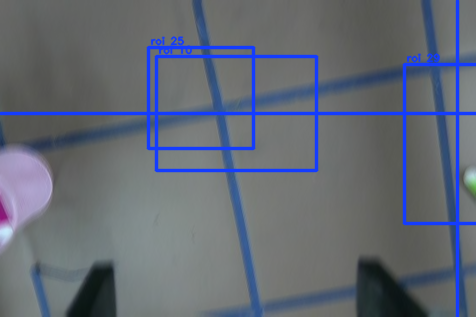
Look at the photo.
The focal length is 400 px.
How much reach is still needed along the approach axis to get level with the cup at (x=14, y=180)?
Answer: Close to 21.1 cm.
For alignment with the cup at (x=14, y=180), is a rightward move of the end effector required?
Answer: no
